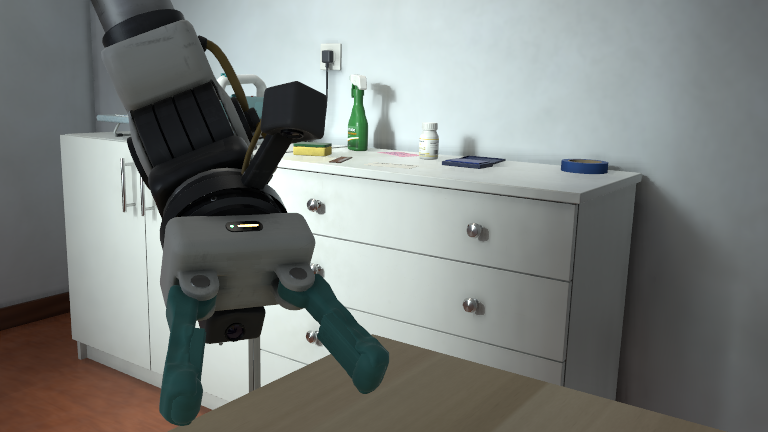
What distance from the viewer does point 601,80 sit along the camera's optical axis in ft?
5.80

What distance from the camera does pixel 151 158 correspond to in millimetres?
410

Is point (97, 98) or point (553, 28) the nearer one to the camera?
point (553, 28)

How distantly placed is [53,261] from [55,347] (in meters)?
0.47

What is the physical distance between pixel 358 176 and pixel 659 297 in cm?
82.4

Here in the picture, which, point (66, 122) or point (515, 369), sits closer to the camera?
point (515, 369)

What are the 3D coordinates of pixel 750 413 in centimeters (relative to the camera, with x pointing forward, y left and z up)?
(167.6, -88.6, -47.7)

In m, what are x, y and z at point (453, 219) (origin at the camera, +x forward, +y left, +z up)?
(1.545, -0.155, -0.008)

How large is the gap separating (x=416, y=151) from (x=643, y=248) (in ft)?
2.35

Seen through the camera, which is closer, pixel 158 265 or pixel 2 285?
pixel 158 265

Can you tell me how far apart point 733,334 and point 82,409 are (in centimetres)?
187.1

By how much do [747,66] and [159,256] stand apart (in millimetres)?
1691

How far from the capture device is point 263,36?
7.884ft

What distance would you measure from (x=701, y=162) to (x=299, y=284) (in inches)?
60.78

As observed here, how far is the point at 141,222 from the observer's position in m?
2.18

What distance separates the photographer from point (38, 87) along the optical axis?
280.5 cm

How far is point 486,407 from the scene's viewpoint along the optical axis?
61.8 centimetres

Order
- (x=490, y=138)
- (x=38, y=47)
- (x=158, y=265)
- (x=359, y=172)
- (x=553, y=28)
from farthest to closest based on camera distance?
(x=38, y=47), (x=158, y=265), (x=490, y=138), (x=553, y=28), (x=359, y=172)

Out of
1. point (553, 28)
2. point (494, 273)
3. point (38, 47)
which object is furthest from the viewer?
point (38, 47)

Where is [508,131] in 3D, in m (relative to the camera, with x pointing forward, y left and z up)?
(1.932, -0.347, 0.235)

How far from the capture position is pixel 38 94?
9.215ft

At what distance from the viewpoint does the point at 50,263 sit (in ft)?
9.66

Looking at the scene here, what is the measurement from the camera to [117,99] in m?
2.92
